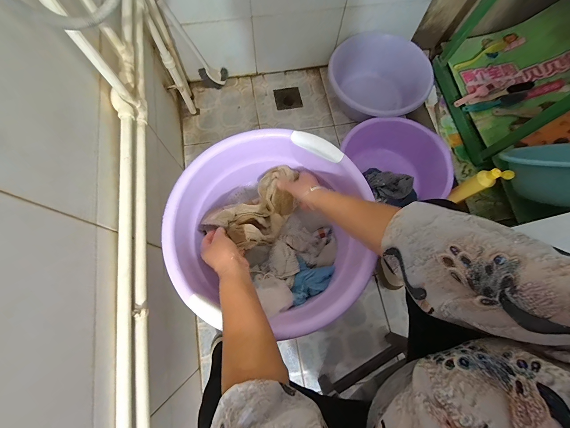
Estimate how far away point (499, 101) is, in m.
0.972
